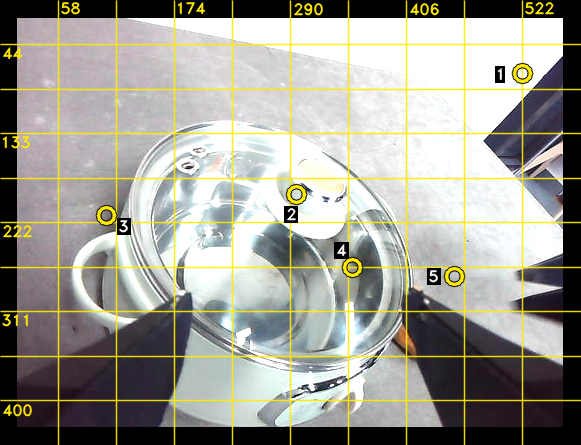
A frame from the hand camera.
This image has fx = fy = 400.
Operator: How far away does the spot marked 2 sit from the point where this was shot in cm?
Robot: ~28.3 centimetres.
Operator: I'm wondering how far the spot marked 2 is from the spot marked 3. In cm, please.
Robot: ~24.1 centimetres.
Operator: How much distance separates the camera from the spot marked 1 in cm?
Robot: ~133.5 centimetres.
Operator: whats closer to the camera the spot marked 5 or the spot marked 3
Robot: The spot marked 3.
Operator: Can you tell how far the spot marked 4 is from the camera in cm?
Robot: ~40.1 centimetres.
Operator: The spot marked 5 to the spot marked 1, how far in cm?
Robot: ~107.2 centimetres.
